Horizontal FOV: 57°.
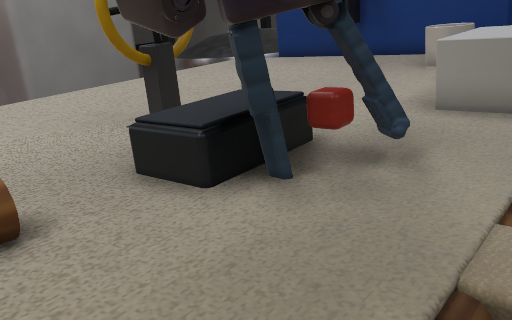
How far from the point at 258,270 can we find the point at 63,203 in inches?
8.84

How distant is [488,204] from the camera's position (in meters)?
0.337

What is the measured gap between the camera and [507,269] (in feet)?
0.858

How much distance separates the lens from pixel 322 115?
407mm

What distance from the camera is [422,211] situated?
0.336 meters

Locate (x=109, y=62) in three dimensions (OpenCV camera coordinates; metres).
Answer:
(-1.227, -0.817, 3.933)

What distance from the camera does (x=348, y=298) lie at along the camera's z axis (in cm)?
24.4

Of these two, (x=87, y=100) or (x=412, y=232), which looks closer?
(x=412, y=232)

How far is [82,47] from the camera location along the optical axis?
3.731 m

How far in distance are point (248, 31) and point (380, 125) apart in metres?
0.160

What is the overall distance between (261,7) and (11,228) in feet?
0.833

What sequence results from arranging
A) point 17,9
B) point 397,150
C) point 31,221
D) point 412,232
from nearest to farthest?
point 412,232, point 31,221, point 397,150, point 17,9

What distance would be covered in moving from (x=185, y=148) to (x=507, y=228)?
26.1cm

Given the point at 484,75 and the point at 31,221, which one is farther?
the point at 484,75

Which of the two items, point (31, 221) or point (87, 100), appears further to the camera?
point (87, 100)

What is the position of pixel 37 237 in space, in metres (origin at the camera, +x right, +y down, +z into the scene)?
(-0.165, 0.058, 0.354)

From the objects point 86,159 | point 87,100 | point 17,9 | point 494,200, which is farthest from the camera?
point 17,9

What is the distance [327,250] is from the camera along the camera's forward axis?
29.5 centimetres

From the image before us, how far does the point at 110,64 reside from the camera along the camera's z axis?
155.22 inches

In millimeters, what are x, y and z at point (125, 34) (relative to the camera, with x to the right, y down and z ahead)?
(-1117, -1074, 4020)

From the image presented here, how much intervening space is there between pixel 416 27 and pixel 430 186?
100.1cm

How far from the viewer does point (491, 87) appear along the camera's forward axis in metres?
0.581

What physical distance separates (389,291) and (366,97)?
0.239 metres
